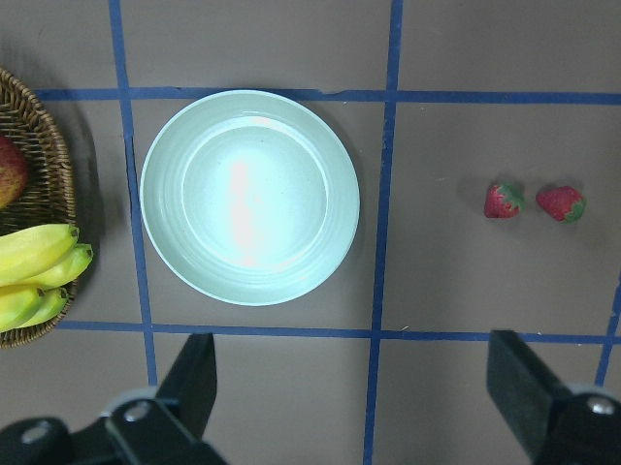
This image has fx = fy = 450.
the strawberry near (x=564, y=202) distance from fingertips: 12.4 in
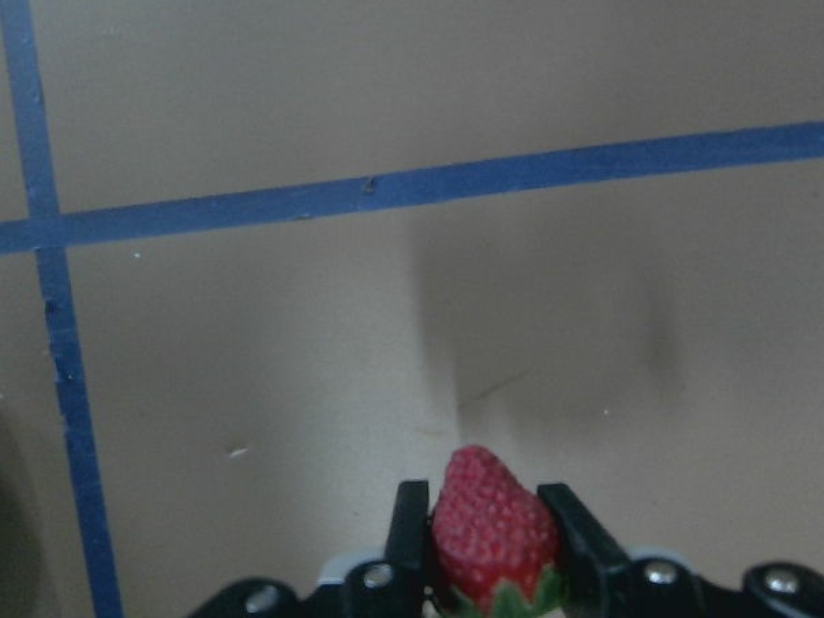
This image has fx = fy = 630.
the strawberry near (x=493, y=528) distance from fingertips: 1.3 in
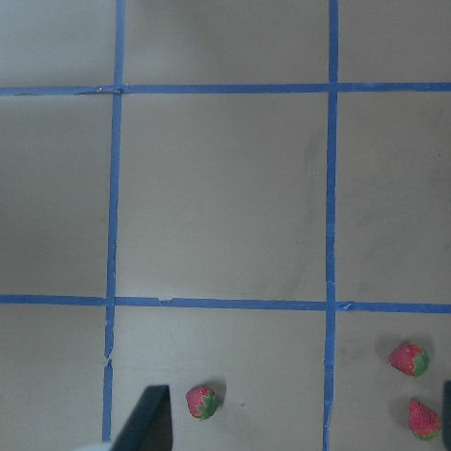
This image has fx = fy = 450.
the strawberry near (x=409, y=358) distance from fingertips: 12.8 in
